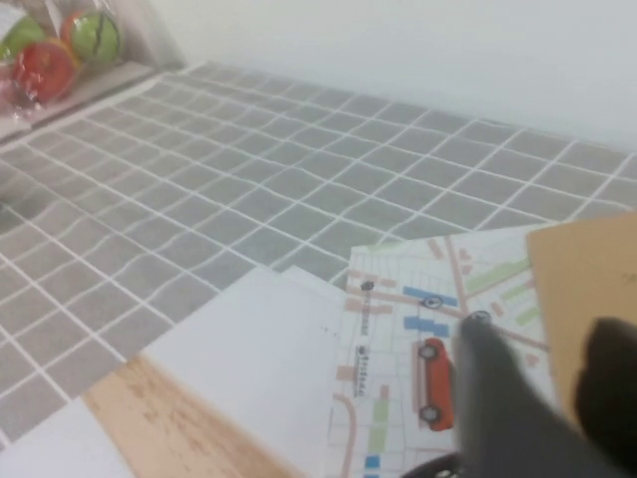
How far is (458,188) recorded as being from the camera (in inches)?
20.47

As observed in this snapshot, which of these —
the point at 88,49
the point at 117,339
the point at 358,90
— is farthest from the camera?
the point at 88,49

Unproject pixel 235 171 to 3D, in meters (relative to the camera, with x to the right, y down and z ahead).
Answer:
(-0.078, -0.077, 0.627)

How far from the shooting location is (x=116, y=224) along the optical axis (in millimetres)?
575

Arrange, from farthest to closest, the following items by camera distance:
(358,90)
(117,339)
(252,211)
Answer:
(358,90)
(252,211)
(117,339)

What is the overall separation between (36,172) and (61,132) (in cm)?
12.8

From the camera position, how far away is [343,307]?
1.356ft

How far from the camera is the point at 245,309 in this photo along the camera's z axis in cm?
43.2

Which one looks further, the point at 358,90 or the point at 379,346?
the point at 358,90

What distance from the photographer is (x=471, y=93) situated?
60.6 cm

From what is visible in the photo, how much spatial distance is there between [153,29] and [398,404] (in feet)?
2.64

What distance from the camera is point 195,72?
964 millimetres

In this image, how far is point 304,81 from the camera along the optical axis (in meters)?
0.81

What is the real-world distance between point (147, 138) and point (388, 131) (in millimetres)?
306

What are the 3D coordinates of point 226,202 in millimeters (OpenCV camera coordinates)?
(-80, -41, 572)

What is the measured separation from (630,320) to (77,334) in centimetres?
36.3

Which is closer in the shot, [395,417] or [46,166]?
[395,417]

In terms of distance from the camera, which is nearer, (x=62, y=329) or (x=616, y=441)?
(x=616, y=441)

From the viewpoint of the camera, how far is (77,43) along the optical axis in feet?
2.97

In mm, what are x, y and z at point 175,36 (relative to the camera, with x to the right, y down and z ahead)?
(-210, -328, 946)

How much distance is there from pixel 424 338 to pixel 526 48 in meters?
0.31

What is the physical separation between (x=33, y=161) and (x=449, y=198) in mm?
526

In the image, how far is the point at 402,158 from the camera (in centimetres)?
58.4
